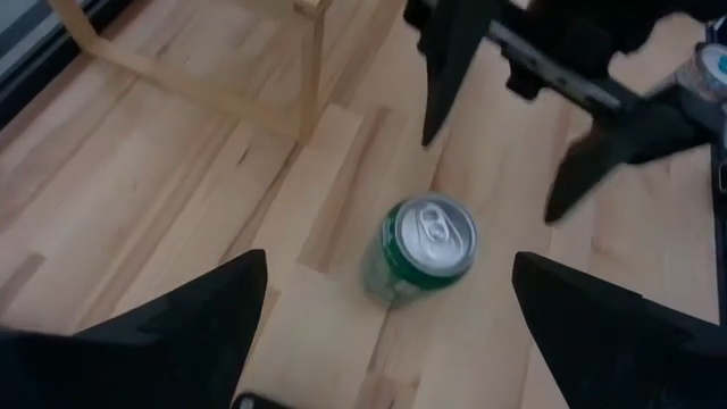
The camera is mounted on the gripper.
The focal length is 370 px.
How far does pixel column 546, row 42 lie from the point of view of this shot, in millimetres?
Approx. 201 mm.
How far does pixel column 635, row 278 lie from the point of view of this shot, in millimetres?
Approx. 388 mm.
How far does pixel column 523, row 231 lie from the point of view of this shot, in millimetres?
Approx. 384 mm.
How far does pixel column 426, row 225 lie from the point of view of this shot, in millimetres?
Approx. 230 mm.
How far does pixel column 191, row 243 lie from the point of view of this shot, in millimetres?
Approx. 320 mm.
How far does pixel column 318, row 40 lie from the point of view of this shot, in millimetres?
Approx. 261 mm.
